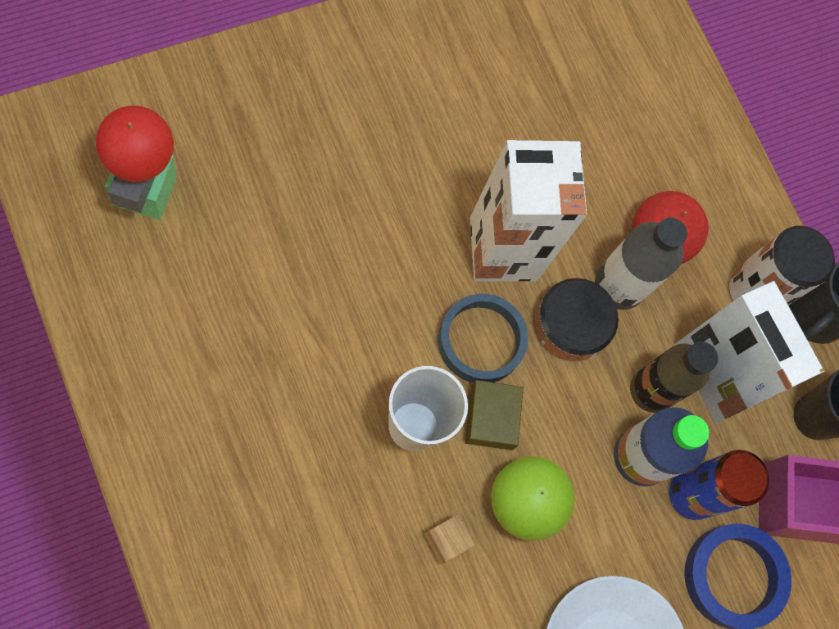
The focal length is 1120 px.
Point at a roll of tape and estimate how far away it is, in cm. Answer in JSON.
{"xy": [500, 309], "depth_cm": 118.7}
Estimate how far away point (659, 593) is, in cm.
113.9
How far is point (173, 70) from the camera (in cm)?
123.0
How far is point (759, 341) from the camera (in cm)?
104.5
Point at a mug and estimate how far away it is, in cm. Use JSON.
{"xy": [819, 311], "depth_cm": 118.4}
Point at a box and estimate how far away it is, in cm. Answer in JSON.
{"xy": [527, 210], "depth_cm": 102.0}
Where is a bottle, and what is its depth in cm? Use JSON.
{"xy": [673, 376], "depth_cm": 108.8}
